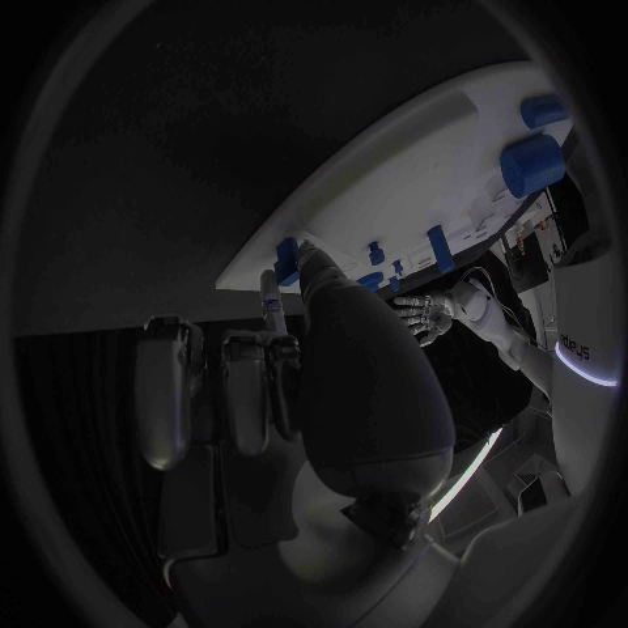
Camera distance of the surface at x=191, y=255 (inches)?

4.5in.

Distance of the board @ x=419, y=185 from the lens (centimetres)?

8.1cm.

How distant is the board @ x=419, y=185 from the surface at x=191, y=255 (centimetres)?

15.8cm.

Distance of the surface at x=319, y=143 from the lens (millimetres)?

71mm.

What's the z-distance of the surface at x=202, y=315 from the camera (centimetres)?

22.8cm.

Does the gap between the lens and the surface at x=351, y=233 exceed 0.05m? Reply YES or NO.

YES.

